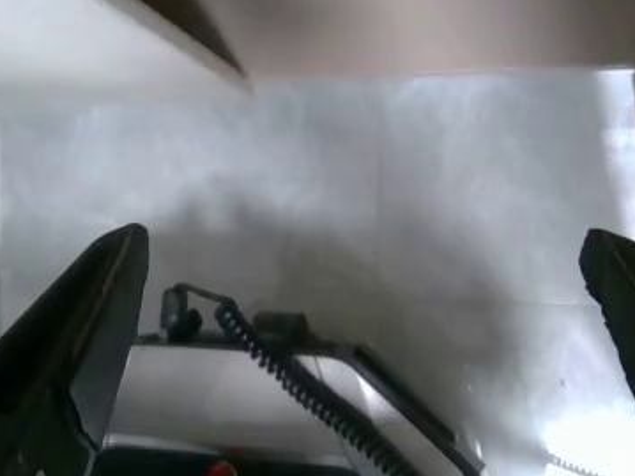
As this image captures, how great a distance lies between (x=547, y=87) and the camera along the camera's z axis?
66.6 centimetres

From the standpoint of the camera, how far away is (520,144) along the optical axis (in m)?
0.676

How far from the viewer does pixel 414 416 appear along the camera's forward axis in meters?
0.493

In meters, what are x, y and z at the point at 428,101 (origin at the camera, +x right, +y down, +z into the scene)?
(0.134, -0.163, 0.700)

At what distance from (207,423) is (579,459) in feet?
1.487

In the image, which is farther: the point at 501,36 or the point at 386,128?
the point at 386,128

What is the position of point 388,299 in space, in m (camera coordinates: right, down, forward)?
(0.089, 0.079, 0.731)

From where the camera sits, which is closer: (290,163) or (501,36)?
(501,36)

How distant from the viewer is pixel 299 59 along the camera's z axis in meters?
0.606

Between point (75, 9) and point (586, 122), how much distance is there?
537 mm

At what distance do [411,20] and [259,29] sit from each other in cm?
15.8

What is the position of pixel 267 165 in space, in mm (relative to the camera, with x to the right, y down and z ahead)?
(-65, -94, 759)

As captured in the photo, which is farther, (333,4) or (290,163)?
(290,163)

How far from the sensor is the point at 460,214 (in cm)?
69.9

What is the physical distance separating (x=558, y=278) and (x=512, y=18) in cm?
30.1

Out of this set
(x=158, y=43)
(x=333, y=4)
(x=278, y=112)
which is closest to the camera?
(x=158, y=43)

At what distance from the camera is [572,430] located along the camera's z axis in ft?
2.236

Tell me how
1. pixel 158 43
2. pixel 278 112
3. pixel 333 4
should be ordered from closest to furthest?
1. pixel 158 43
2. pixel 333 4
3. pixel 278 112

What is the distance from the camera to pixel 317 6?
0.595m

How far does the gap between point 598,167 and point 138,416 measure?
560 mm

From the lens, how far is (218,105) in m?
0.773

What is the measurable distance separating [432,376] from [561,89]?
14.71 inches

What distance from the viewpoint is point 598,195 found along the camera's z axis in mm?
658
